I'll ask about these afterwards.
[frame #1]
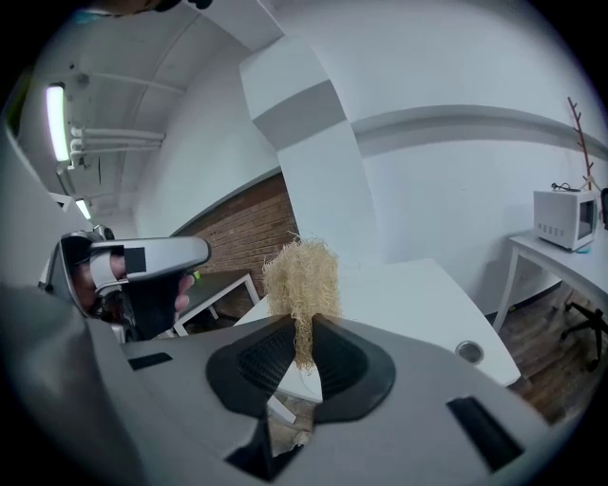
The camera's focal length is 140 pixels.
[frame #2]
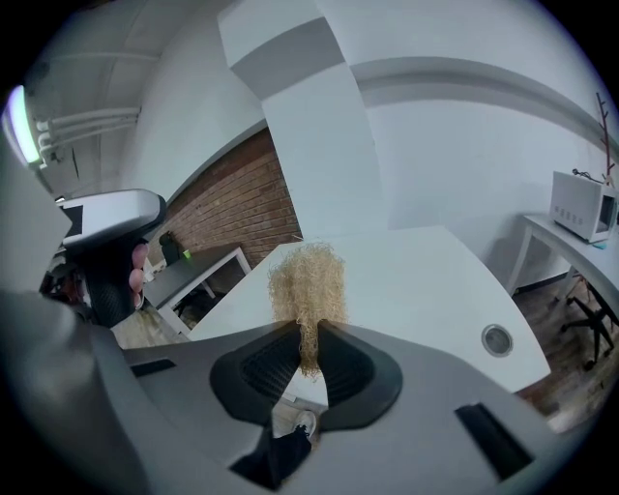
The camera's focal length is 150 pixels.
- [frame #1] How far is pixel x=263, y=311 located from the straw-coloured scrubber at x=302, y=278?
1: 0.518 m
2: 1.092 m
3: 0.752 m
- 1
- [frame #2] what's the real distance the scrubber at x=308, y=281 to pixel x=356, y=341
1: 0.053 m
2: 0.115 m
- 1
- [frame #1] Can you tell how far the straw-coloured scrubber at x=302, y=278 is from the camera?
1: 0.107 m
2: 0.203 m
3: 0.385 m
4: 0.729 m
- 1
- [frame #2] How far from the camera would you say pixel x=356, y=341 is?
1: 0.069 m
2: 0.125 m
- 1
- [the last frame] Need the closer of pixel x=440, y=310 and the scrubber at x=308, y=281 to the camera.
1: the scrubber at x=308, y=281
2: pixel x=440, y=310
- 1
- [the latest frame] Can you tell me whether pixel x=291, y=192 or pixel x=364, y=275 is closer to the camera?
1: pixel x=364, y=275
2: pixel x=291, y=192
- 1
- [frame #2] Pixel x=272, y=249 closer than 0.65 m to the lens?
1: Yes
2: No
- 2
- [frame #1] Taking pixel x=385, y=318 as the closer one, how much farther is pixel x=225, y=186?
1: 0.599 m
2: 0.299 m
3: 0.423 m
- 1
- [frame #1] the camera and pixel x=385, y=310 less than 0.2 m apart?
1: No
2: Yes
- 1
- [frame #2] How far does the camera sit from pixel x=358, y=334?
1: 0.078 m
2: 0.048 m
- 1
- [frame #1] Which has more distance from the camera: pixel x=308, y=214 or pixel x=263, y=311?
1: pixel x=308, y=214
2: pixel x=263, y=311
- 1
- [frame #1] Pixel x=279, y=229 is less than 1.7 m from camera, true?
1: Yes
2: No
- 1
